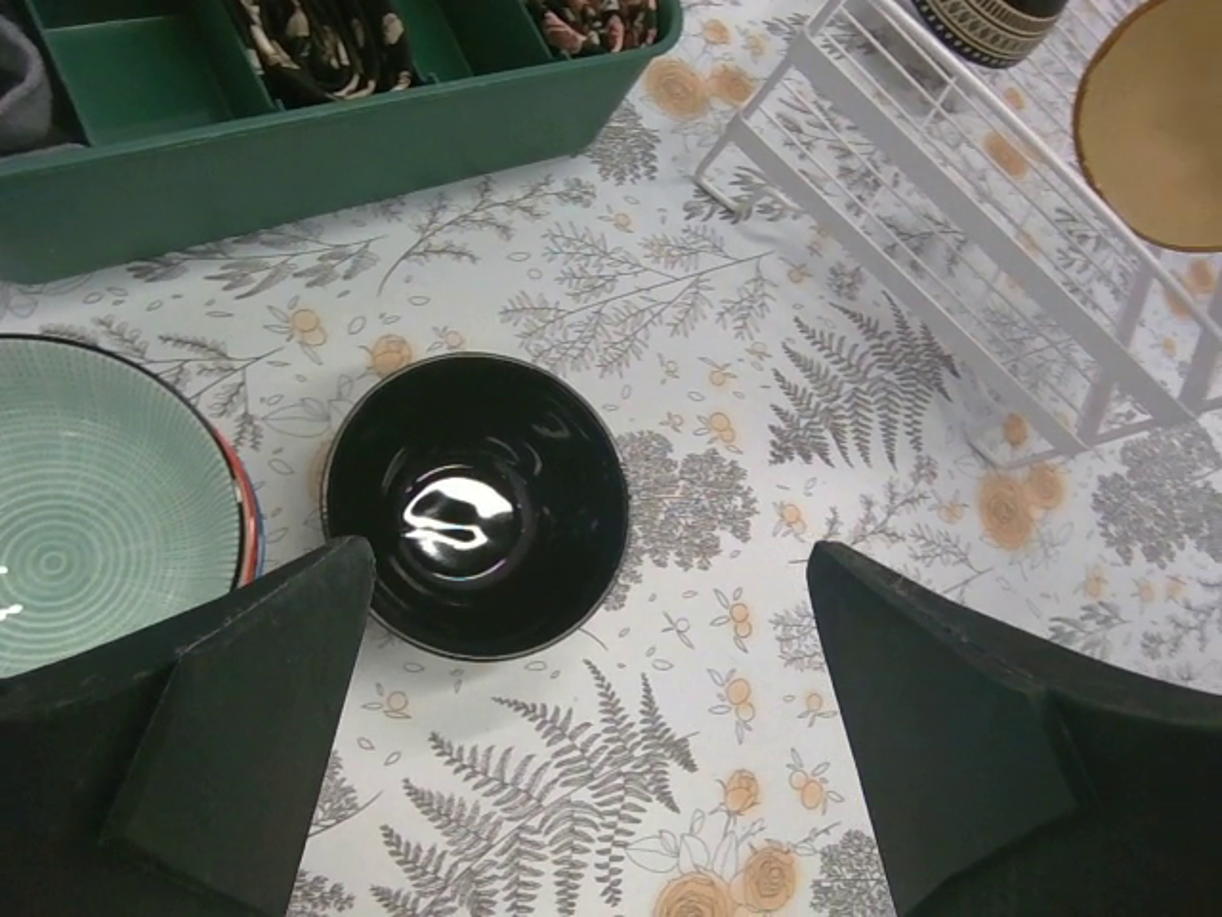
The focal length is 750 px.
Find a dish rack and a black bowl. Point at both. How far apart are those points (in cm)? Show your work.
Dish rack: pixel (936, 167), depth ≈ 32.6 cm
Black bowl: pixel (478, 472), depth ≈ 31.1 cm
Offset across the image ≈ 23.9 cm
Depth offset = 32.6 - 31.1 = 1.5 cm
Distance = √(offset across the image² + depth offset²) = √(23.9² + 1.5²) = 23.9 cm
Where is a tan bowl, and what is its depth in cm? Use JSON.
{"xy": [1148, 109], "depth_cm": 33.8}
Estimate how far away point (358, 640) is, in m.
0.143
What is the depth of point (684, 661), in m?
0.345
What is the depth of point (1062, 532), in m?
0.454
